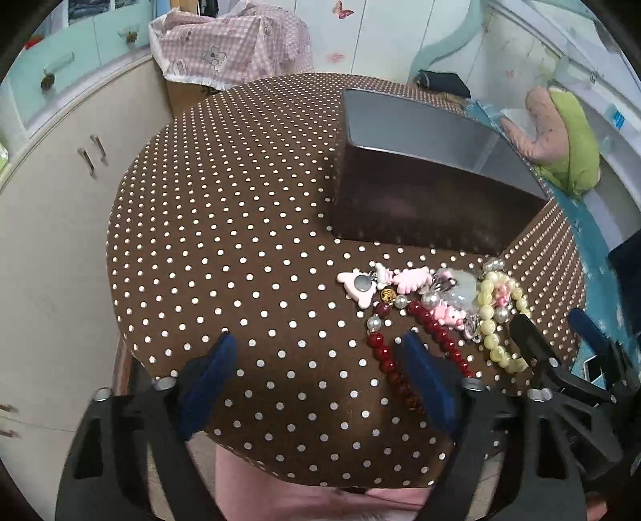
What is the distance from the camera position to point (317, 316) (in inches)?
5.24

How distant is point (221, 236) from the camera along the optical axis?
0.155 meters

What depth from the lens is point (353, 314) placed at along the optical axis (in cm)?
13.6

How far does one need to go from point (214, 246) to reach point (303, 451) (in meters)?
0.131

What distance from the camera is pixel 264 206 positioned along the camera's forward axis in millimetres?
171

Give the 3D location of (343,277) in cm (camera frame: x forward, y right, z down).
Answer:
(14.0, 1.3, 0.5)

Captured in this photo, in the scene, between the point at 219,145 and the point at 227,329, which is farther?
the point at 219,145

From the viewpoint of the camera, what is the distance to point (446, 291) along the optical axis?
137 mm

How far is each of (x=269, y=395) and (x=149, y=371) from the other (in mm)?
70

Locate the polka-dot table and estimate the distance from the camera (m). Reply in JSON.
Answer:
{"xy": [240, 225], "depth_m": 0.161}

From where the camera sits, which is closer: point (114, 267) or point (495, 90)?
point (114, 267)

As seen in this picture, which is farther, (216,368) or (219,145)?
(219,145)

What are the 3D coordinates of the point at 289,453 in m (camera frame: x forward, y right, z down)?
(0.094, -0.015, 0.089)

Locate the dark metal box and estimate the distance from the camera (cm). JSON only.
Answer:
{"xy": [425, 209], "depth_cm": 13.2}

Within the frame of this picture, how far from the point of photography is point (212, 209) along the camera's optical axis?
16.7cm

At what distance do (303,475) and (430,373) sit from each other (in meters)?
0.078

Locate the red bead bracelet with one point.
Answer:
[439, 338]

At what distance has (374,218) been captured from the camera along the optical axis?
0.467 feet

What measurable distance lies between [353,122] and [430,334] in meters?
0.167

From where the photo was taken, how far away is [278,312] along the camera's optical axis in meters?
0.132
